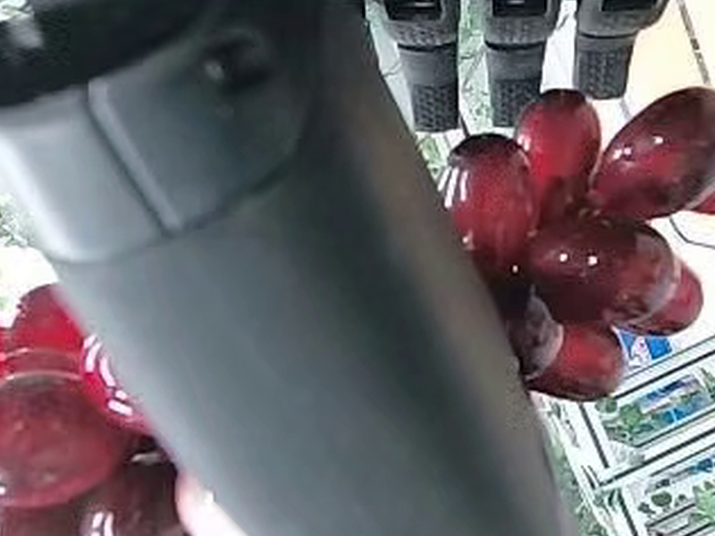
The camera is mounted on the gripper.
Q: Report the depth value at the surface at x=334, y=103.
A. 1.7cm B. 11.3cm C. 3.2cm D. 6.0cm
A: D. 6.0cm
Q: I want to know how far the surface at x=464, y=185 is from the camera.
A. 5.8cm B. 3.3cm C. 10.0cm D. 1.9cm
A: C. 10.0cm
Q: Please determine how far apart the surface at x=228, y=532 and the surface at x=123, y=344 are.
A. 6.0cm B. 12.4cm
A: A. 6.0cm
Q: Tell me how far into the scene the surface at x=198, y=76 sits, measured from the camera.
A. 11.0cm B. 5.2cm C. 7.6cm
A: B. 5.2cm
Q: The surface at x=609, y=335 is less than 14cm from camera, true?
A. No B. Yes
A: B. Yes
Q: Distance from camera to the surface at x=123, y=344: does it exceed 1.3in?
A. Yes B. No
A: A. Yes
